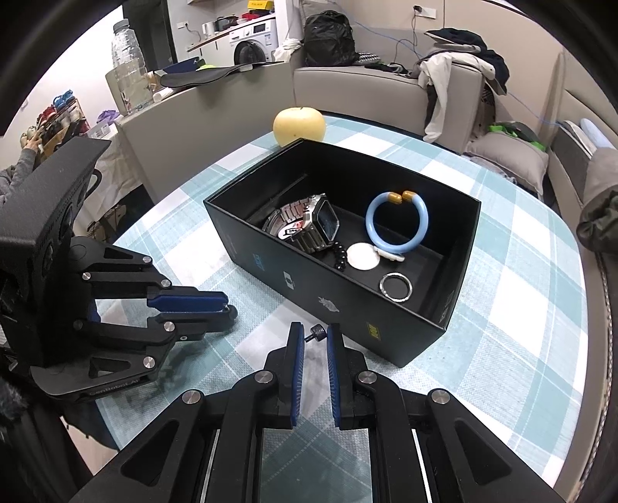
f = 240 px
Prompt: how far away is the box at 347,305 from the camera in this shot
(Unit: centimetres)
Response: 13.0 cm

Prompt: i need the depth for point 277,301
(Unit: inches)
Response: 7.4 in

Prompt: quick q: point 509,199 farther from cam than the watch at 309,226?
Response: Yes

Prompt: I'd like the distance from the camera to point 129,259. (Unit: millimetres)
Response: 138 mm

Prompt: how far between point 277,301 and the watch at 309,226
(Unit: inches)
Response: 2.5 in

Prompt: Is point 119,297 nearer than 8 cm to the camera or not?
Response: No

